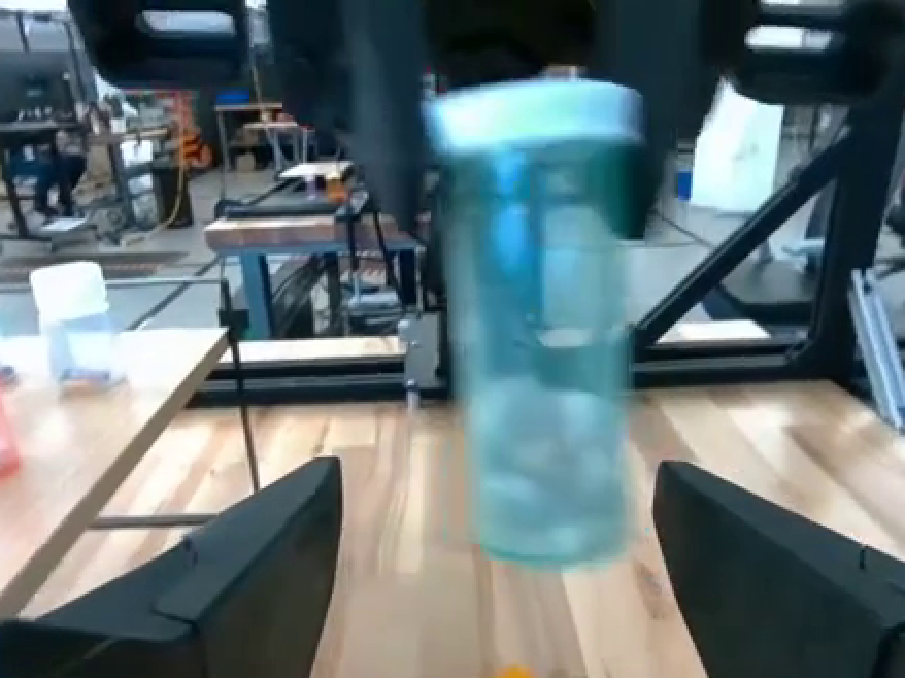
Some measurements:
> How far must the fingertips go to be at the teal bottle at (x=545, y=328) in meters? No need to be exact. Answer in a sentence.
The gap is 0.03 metres.
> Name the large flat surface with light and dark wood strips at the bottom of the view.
A wooden tabletop
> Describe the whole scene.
A teal, see-through container with a pale lid is in front of the camera, above a wooden work surface, with dark gripper parts around the edges. Another wooden surface on the left holds a clear container with a white top. Behind them is a cluttered workshop with benches, cables, metal frames and a person seated at the far left.
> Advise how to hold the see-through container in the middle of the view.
Grip it firmly around its sides without squeezing too hard, and keep it upright.
